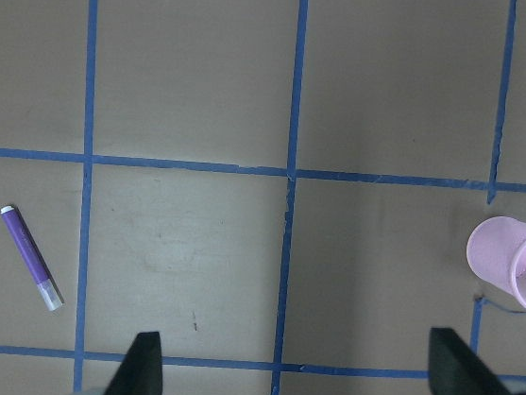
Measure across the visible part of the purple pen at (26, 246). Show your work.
Physical size ≈ 13.4 cm
Edge pixels: (6, 206), (57, 307)
Size in pixels = √((57 − 6)² + (307 − 206)²) = 113 px
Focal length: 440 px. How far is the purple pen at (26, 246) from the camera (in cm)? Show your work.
Distance = focal length × physical size / size in pixels = 440 × 13.4 / 113 = 52.2 cm
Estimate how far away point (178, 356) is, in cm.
53.5
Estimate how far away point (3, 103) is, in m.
0.508
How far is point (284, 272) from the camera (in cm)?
52.8
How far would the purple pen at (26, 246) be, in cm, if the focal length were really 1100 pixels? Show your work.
Distance = focal length × physical size / size in pixels = 1100 × 13.4 / 113 = 130.4 cm
